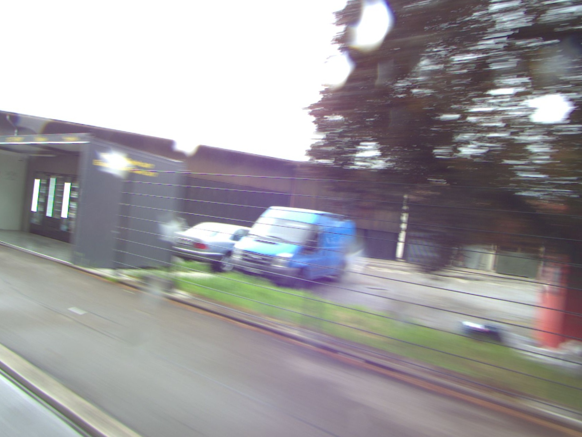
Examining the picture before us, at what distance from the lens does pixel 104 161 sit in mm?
7279

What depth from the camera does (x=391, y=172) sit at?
4.94 m

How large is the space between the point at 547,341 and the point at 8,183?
14.6 meters

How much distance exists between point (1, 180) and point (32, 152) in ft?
4.09

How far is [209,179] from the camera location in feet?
81.2

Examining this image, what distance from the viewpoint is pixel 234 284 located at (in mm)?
7804

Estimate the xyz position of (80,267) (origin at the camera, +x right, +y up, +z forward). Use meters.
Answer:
(-4.07, -0.91, 6.84)

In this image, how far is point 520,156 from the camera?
5342mm

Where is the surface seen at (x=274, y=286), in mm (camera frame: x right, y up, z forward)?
(-419, -1645, 8995)

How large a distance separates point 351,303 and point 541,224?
490 centimetres

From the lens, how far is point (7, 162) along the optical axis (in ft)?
35.6

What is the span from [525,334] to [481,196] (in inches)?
249

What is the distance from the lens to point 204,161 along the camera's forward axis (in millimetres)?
24669

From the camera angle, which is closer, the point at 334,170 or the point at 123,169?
the point at 334,170

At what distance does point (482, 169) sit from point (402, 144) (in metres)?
1.05

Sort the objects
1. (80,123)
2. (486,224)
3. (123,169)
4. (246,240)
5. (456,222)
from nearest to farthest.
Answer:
(486,224)
(456,222)
(123,169)
(246,240)
(80,123)

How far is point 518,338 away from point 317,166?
19.6ft

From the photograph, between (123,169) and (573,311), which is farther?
(123,169)

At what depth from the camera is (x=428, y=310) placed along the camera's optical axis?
9.90m

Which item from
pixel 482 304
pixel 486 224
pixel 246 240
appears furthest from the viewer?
pixel 482 304

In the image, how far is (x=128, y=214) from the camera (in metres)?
7.63

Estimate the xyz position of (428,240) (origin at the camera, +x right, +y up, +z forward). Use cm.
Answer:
(198, -31, 521)

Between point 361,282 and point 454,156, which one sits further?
point 361,282
